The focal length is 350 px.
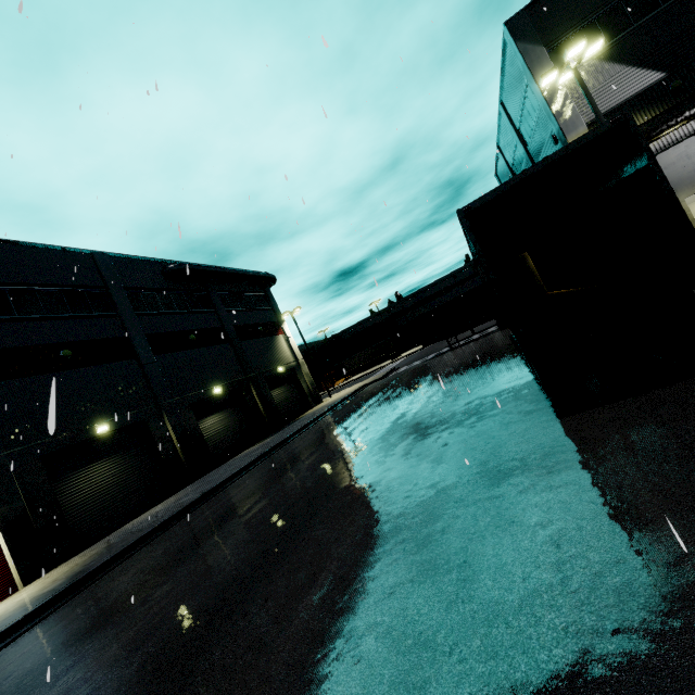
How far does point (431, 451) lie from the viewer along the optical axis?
291 inches

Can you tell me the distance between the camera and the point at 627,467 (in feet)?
12.9

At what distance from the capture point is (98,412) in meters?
17.3

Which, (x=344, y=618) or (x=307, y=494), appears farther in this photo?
(x=307, y=494)

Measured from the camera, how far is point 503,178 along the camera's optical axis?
38.6 meters

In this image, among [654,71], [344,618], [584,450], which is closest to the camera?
[344,618]

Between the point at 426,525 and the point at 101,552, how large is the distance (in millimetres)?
13258

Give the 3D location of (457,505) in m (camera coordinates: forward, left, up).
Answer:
(4.81, -1.53, -2.19)

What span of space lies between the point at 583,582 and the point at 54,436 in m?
19.6

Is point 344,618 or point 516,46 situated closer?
point 344,618

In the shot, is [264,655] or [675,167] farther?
[675,167]

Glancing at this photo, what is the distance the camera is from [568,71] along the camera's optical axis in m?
15.5

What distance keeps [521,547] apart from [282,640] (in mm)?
2748

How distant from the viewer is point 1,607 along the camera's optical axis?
36.3 feet

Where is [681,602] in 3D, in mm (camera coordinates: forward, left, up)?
(2324, -2233, -1703)

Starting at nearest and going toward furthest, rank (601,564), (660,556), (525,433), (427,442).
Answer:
(660,556) → (601,564) → (525,433) → (427,442)

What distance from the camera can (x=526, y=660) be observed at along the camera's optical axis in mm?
2424

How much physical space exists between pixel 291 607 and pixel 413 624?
6.07ft

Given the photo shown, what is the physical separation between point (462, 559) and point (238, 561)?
181 inches

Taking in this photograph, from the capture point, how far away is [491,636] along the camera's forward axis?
8.90 feet

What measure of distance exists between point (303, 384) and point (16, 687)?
28456mm

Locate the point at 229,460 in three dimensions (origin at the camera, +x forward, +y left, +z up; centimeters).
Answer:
(2211, 750, -722)

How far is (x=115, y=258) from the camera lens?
2203 centimetres
